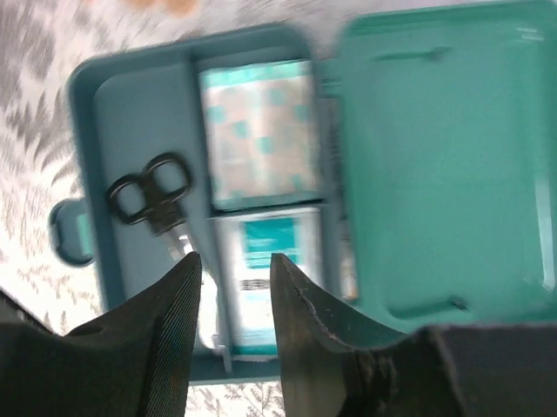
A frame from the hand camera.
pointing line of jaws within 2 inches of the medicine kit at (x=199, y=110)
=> yep
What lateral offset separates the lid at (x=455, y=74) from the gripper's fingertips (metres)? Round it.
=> right: 0.16 metres
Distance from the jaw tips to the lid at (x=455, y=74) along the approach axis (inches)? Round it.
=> about 7 inches
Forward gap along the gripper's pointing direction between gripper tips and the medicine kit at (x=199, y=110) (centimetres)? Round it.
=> about 13 centimetres
